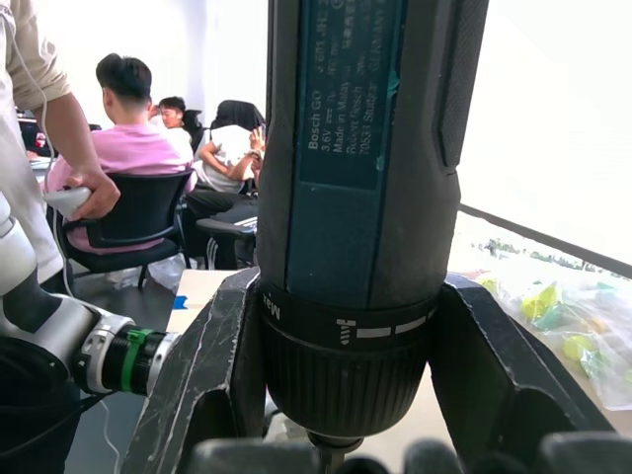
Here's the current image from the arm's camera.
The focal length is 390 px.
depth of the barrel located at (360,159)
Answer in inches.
about 2.4 inches
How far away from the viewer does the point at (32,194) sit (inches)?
about 27.1 inches
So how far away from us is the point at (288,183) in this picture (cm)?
about 6.4 centimetres
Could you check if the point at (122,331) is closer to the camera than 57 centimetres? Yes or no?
yes
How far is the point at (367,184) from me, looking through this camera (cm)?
about 6.2 centimetres
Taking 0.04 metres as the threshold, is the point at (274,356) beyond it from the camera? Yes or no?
yes
